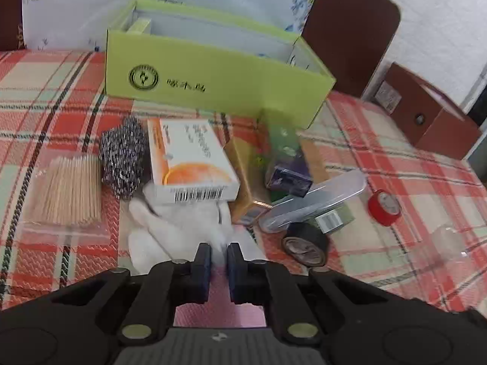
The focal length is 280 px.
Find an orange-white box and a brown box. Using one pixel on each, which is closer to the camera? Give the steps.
Orange-white box: at (191, 159), depth ≈ 23.2 cm
Brown box: at (427, 114), depth ≈ 43.6 cm
Comparison: 23.2 < 43.6
Closer: orange-white box
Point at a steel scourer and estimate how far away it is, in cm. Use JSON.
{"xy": [122, 156], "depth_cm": 22.0}
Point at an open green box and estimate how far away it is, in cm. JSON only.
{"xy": [208, 76], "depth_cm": 30.8}
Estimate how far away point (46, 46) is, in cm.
37.4
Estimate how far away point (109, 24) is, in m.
0.38
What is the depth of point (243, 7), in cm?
39.1
